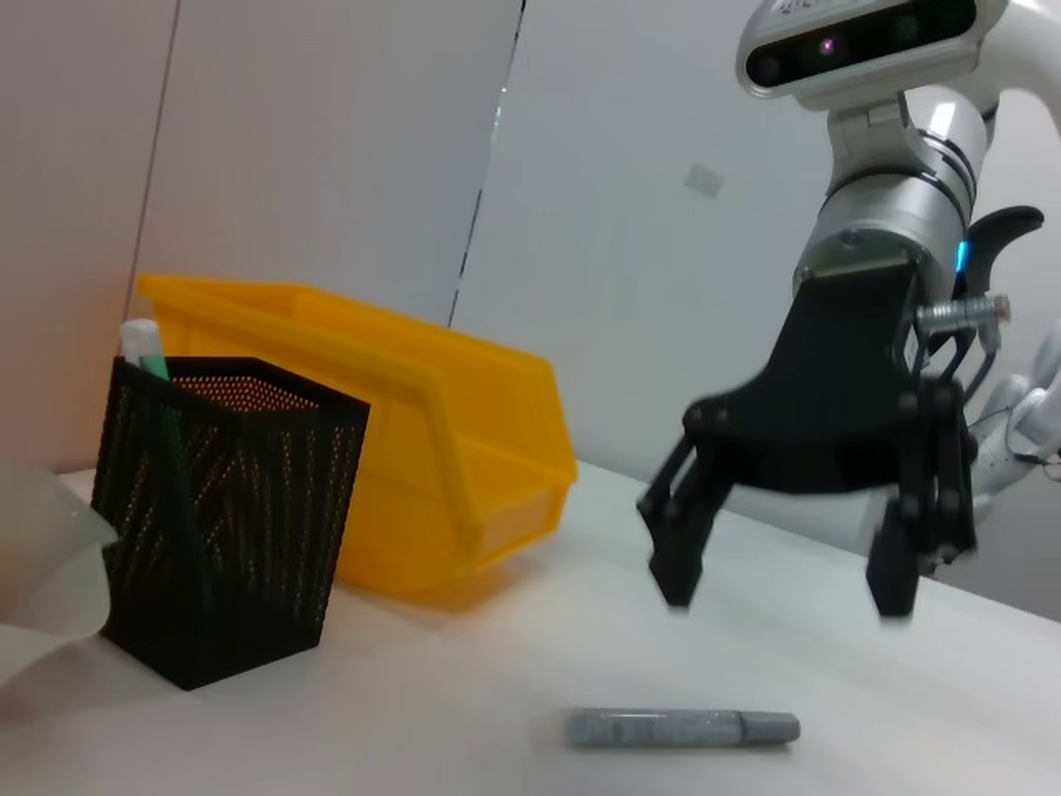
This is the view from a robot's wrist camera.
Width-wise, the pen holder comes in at 9.6 centimetres.
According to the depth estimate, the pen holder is 36.2 centimetres from the camera.
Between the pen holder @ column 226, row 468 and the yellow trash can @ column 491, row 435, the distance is 24.9 centimetres.
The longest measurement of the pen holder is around 14.0 centimetres.
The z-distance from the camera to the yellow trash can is 59.5 centimetres.
